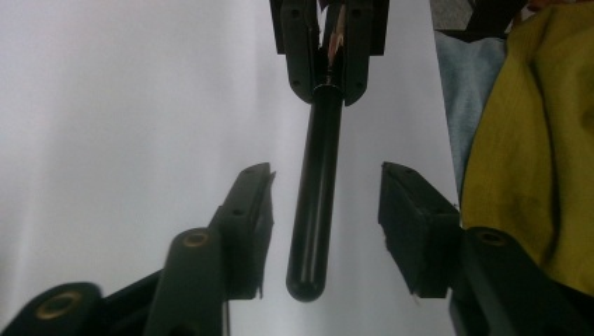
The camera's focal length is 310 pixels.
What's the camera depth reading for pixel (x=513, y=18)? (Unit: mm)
420 mm, roughly.

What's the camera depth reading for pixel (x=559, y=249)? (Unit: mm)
204 mm, roughly.

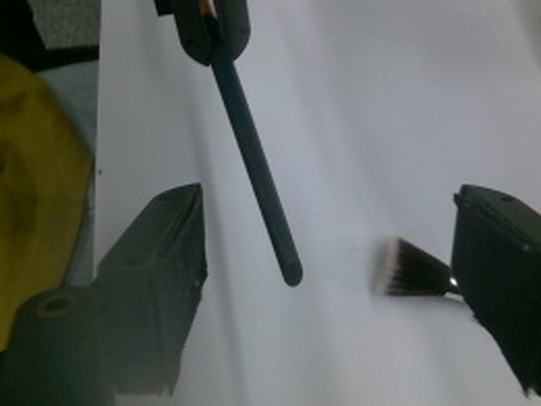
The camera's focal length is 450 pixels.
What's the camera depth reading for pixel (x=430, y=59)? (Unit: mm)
244 mm, roughly.

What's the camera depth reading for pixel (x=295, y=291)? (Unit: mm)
211 mm, roughly.

